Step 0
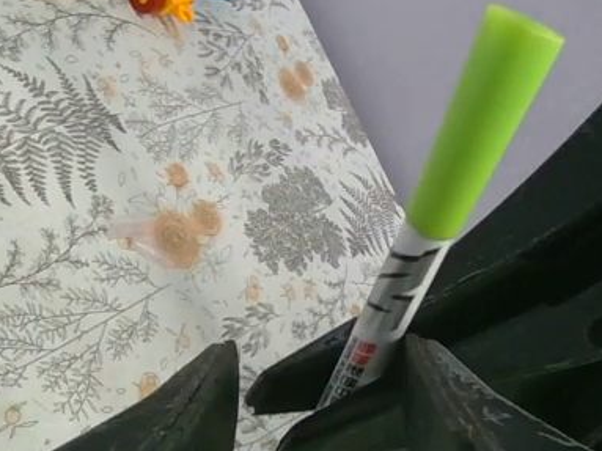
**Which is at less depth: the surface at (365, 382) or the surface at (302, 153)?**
The surface at (365, 382).

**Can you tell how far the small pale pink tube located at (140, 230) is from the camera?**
47.2 cm.

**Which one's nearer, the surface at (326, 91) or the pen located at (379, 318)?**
The pen located at (379, 318).

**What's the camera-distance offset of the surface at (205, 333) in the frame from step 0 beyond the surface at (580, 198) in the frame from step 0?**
31.5 cm.

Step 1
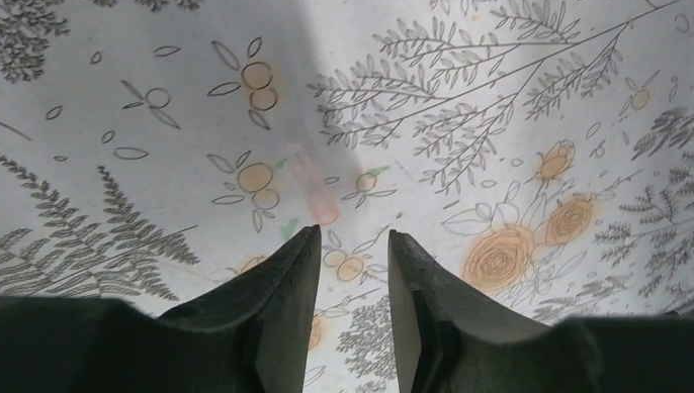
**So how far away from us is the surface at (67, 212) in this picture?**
14.5 cm.

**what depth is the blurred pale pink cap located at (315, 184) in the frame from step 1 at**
16.6 cm.

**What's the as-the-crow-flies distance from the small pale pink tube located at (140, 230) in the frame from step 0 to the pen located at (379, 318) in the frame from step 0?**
35.9 cm.

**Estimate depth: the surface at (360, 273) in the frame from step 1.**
19.3 cm.

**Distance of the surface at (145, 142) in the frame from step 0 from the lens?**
51.2 cm.

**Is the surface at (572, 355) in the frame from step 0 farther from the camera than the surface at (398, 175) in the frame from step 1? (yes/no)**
No.

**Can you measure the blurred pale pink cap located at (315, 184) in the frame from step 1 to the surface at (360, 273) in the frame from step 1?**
5.1 cm.

